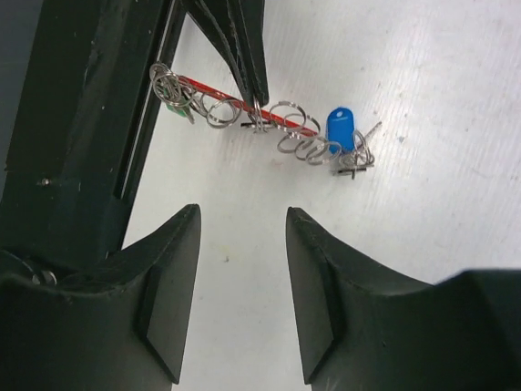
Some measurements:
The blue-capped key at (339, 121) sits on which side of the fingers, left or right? right
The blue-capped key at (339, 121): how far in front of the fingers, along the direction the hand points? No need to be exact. about 14 cm
